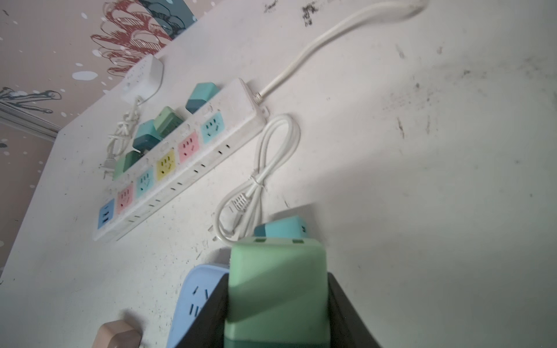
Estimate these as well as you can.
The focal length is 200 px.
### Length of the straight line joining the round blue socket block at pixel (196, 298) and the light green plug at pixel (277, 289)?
about 14.2cm

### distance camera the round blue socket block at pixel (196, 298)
about 17.8cm

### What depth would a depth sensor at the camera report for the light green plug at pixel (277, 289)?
about 7.6cm

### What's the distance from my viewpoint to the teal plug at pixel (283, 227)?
about 16.8cm

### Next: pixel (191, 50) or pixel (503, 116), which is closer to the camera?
pixel (503, 116)

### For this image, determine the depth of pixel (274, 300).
about 7.5cm

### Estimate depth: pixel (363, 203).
about 17.3cm

